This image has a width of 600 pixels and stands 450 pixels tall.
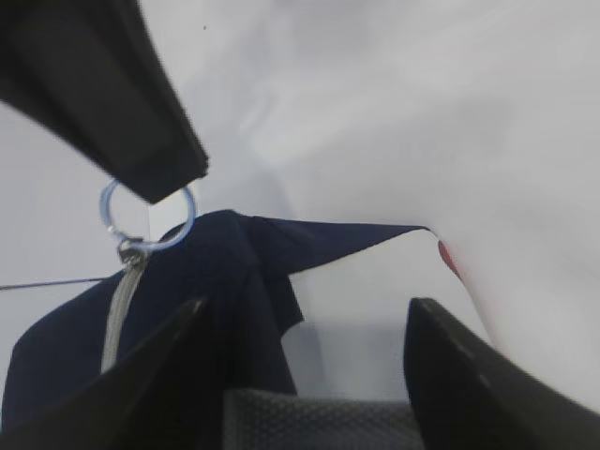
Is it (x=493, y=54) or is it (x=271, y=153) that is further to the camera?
(x=271, y=153)

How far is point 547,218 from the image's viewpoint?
0.822ft

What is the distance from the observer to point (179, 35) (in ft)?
1.76

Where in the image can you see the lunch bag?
(217, 272)

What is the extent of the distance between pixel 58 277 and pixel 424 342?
493 millimetres

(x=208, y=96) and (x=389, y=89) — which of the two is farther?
(x=208, y=96)

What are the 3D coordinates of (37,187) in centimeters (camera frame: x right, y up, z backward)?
(-28.5, 2.4, -50.5)

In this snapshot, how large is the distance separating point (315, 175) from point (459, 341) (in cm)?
28.9

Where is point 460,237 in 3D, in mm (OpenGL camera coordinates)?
(99, -17, -285)

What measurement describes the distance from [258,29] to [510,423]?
0.42 metres

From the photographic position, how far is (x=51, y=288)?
0.49m

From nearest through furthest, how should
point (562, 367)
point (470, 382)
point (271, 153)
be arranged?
point (470, 382) → point (562, 367) → point (271, 153)

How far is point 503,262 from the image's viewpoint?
0.874ft

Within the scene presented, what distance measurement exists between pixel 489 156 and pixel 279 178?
0.19 metres

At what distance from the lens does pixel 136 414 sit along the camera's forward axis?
0.07 metres

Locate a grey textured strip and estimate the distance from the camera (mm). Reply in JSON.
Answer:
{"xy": [319, 423], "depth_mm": 110}

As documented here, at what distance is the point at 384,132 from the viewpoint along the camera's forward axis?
0.33m

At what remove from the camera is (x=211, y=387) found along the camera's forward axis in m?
0.12

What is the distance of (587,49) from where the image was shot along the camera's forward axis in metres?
0.24
